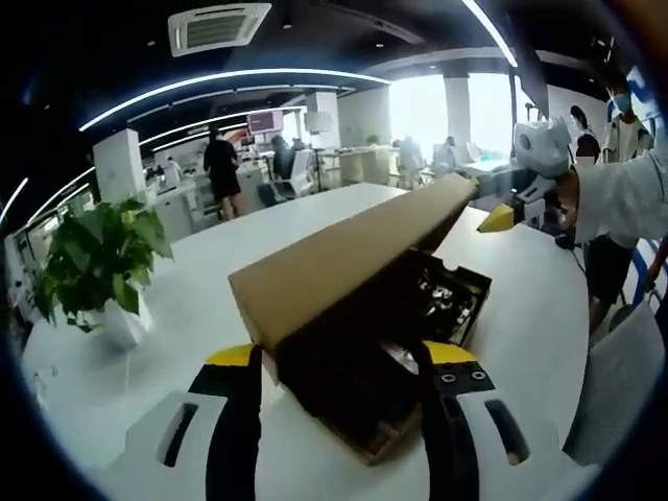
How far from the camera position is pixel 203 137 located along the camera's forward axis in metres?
4.64

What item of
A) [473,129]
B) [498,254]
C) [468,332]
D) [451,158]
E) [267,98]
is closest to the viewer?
[468,332]

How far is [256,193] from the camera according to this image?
9.019 ft

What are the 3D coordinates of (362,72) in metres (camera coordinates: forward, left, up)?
(3.863, -0.473, 4.061)

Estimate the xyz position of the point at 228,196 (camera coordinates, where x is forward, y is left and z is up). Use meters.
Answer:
(2.373, 1.388, 0.633)

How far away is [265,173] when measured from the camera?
2.92 metres

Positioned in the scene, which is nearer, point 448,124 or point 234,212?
point 234,212

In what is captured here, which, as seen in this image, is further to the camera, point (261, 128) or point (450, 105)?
point (450, 105)

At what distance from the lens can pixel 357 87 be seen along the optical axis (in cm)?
490.7

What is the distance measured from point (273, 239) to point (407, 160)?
3.74 m

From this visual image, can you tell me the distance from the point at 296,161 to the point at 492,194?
262.6 cm

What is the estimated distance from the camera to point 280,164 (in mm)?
2549

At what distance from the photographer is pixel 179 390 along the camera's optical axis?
0.713 ft

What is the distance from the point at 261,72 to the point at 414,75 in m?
3.43

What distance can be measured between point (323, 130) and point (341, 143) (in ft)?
8.99

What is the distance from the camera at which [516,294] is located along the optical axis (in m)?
0.34

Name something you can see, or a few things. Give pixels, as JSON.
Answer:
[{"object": "shoe box", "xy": [351, 412]}, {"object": "potted plant", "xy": [98, 257]}, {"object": "lid", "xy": [344, 257]}, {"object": "white sleeve", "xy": [626, 196]}]

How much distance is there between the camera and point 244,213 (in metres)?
2.63
